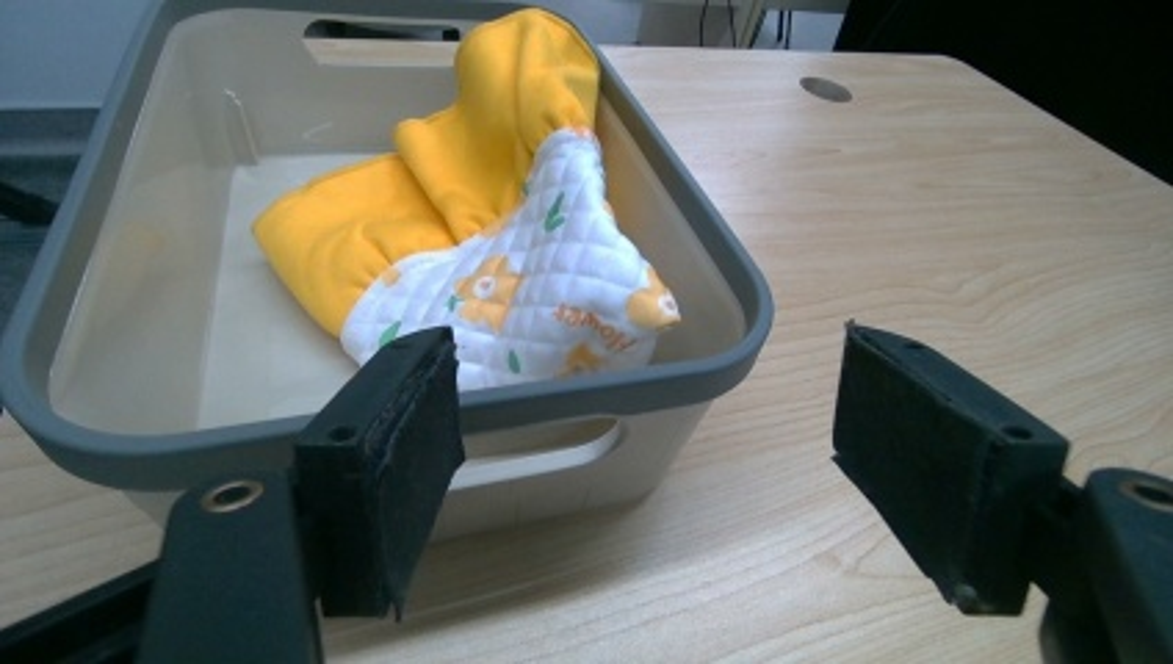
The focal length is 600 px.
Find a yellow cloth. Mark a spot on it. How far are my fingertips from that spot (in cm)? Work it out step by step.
Where the fingertips would meet: pixel (641, 366), depth ≈ 11.2 cm
Yellow cloth: pixel (402, 206), depth ≈ 26.7 cm
Forward = object depth - fingertip depth = 26.7 - 11.2 = 15.5 cm
Right of the fingertips ≈ -9.2 cm
Down from the fingertips ≈ -6.2 cm
Straight-line distance = √(forward² + right² + down²) = √(15.5² + (-9.2)² + (-6.2)²) = 19.1 cm
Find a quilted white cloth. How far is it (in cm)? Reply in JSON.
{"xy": [549, 294], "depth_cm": 20.1}
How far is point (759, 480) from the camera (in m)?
0.243
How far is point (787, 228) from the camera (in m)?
0.375
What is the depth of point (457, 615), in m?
0.189
